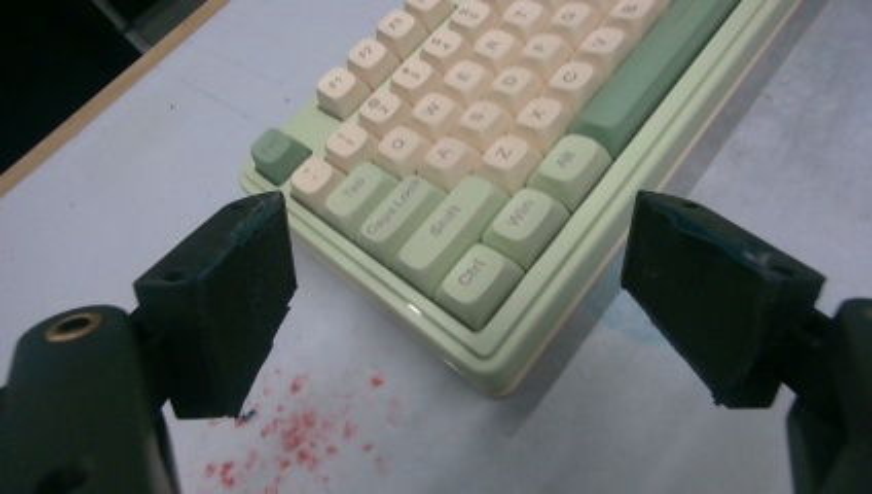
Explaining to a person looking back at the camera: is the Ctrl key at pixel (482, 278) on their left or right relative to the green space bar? Right
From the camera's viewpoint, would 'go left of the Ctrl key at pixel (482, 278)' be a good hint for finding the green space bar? No
